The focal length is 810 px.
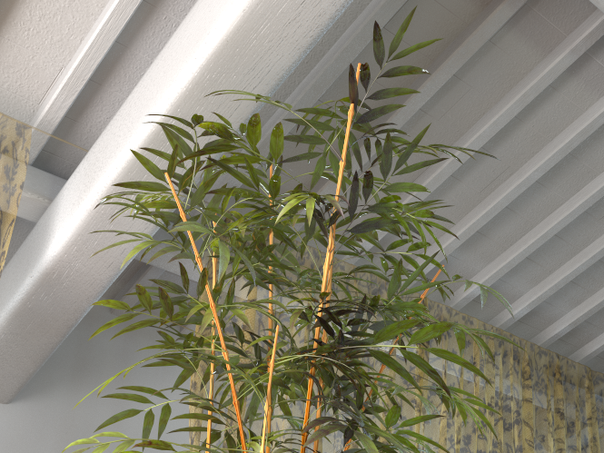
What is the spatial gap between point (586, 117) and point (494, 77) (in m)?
0.56

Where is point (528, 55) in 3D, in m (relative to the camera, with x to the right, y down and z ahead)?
(0.98, -0.74, 3.58)

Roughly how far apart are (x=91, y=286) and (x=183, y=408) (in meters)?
1.31

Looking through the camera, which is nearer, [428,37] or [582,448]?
[428,37]

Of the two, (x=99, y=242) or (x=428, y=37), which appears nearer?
(x=99, y=242)

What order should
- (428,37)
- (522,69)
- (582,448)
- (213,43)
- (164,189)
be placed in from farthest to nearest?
(582,448) → (522,69) → (428,37) → (213,43) → (164,189)

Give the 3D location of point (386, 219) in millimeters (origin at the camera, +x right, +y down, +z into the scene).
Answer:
(236, -19, 2275)

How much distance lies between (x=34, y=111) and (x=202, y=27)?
1009 mm

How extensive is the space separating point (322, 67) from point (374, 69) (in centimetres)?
25

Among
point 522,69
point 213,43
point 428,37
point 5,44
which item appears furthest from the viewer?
point 522,69

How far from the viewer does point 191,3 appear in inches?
121

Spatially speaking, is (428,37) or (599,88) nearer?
(428,37)

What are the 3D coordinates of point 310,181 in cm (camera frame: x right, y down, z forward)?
(4, -21, 384)

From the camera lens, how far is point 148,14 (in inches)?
121

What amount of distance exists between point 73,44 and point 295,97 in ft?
3.03

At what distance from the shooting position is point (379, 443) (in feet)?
6.83

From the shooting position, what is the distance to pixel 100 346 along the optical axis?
13.3 ft

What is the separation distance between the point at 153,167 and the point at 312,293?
595 millimetres

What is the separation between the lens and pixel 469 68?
3.56 metres

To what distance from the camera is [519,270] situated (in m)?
4.66

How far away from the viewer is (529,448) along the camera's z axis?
1285cm

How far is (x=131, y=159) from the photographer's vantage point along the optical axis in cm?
280

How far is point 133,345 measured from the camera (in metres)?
4.17
